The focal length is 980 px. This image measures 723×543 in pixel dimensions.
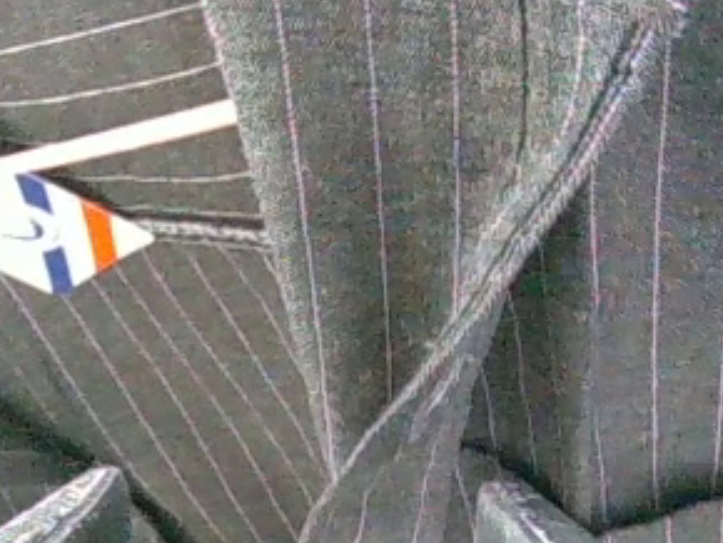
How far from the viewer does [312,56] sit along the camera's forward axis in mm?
139

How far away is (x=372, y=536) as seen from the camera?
184mm

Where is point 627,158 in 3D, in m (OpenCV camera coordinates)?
(0.041, -0.017, 0.156)

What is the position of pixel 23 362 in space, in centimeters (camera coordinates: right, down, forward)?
(-8.8, 2.4, 25.3)

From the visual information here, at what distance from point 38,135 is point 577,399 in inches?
4.76

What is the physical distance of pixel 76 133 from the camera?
20.4 cm

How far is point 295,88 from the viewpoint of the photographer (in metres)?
0.141

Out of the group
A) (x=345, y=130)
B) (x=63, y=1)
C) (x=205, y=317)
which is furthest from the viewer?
(x=205, y=317)

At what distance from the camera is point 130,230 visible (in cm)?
22.4

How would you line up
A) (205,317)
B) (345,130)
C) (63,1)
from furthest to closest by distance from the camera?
(205,317) → (63,1) → (345,130)

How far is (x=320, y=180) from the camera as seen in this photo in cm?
15.0

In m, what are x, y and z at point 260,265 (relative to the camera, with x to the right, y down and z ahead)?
(-0.023, -0.001, 0.224)

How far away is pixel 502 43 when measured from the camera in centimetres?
13.3

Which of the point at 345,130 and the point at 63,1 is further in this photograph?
the point at 63,1

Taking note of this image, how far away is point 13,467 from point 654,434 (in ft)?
0.547

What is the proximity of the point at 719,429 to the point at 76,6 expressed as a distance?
0.144 metres

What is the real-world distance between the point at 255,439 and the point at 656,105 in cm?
15.0

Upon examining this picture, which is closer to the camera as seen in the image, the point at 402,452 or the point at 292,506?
the point at 402,452

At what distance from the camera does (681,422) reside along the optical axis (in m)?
0.185

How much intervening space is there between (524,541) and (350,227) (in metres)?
0.061

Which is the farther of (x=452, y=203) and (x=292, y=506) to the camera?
(x=292, y=506)

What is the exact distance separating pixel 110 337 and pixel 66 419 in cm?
3.5

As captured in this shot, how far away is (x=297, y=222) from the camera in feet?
0.506
